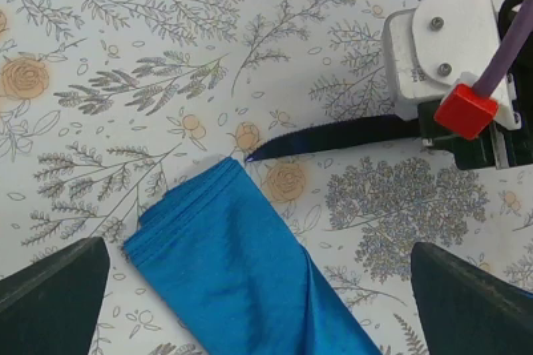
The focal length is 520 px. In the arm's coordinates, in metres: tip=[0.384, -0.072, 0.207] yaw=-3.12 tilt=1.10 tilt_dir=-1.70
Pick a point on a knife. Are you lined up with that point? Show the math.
Knife: at (368, 130)
Where the gripper would land if lowered vertically: (180, 273)
Error right in the picture ≈ 0.129 m
Error up in the picture ≈ 0.100 m
Picture right, in the arm's axes = (cos(yaw), sin(yaw)) = (cos(-3.12), sin(-3.12)) = (-1.000, -0.022)
Picture up, in the arm's axes = (-sin(yaw), cos(yaw)) = (0.022, -1.000)
Move = error right × picture right + error up × picture up = 0.129 × (-1.000, -0.022) + 0.100 × (0.022, -1.000) = (-0.127, -0.103) m
Goal = tip + move = (0.384, -0.072) + (-0.127, -0.103) = (0.257, -0.175) m
Distance to move = √((-0.127)² + (-0.103)²) = 0.164 m
Lined up (within 0.02 m)? 0.164 ≥ 0.02, so no
